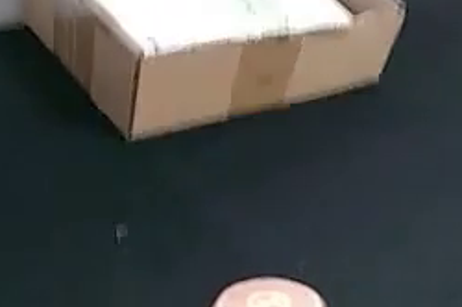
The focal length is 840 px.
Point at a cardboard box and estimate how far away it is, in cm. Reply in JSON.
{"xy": [207, 84], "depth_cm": 41.6}
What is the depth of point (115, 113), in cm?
41.2
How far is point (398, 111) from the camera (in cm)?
51.7
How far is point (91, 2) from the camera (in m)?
0.394
